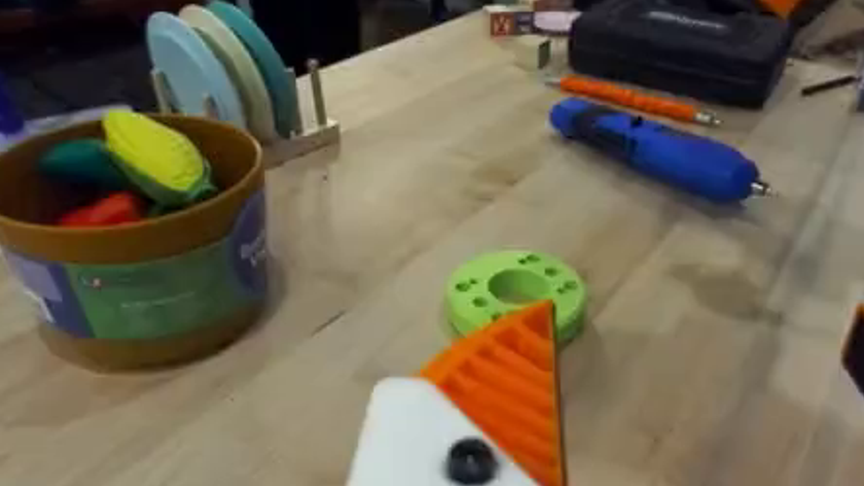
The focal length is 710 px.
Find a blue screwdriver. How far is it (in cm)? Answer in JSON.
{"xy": [658, 148], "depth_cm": 59.6}
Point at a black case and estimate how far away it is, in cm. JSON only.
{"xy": [680, 41], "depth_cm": 76.9}
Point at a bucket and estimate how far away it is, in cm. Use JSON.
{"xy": [137, 267], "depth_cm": 35.1}
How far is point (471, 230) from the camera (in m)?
0.538
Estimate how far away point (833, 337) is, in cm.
46.1
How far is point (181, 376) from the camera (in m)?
0.395
